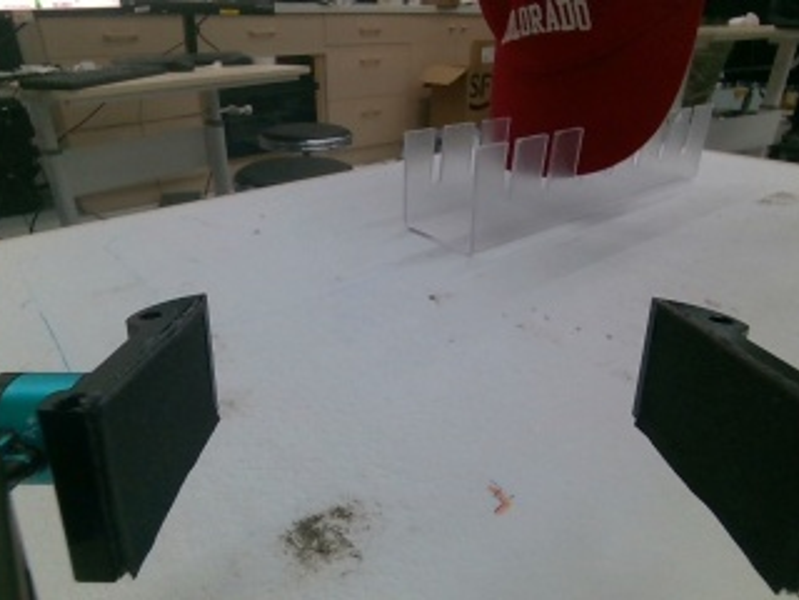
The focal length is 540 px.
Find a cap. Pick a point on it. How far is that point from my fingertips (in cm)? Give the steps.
Where the fingertips would meet: pixel (418, 335), depth ≈ 11.4 cm
Cap: pixel (595, 56), depth ≈ 35.0 cm
Forward = object depth − fingertip depth = 35.0 − 11.4 = 23.6 cm
Right of the fingertips ≈ 13.5 cm
Down from the fingertips ≈ -16.6 cm
Distance = √(forward² + right² + down²) = √(23.6² + 13.5² + (-16.6)²) = 31.9 cm
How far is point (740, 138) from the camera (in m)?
2.647
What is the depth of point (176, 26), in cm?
229.6
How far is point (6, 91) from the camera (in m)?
1.397
